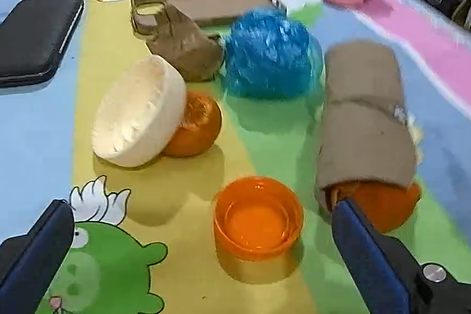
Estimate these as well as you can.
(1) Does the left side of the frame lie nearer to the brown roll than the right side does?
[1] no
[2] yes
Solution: 1
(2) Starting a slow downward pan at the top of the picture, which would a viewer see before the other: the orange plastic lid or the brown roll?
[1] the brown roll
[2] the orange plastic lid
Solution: 1
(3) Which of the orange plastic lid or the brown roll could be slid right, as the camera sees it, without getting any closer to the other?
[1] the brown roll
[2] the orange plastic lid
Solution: 1
